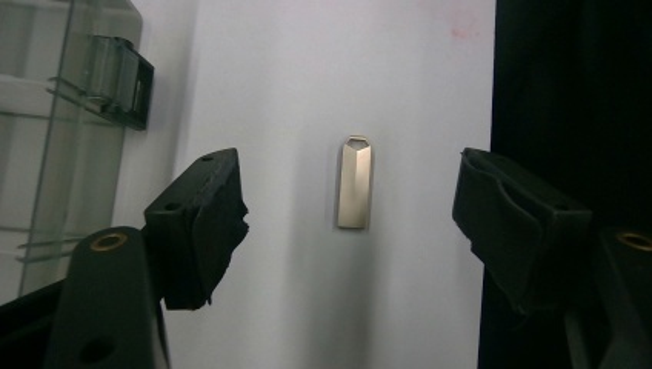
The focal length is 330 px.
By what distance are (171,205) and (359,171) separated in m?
0.085

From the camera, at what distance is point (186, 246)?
68mm

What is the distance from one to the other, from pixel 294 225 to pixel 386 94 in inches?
2.73

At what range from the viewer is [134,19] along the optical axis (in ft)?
0.458

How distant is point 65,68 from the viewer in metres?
0.097

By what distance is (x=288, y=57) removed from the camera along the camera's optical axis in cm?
14.5

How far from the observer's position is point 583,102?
154mm

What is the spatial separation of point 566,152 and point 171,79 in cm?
17.8

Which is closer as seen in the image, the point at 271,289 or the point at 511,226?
the point at 511,226

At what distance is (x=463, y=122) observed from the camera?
14.7 centimetres

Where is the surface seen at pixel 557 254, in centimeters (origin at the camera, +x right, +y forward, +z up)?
(4.8, 6.8, -1.4)

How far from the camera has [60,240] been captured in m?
0.101

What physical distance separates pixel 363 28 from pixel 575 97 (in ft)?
0.342

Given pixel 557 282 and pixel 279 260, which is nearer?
pixel 557 282

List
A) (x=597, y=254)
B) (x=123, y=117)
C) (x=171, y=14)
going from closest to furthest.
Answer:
(x=597, y=254) < (x=123, y=117) < (x=171, y=14)

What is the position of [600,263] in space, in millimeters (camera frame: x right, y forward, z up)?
(52, 63, -15)

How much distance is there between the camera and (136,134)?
0.138 meters
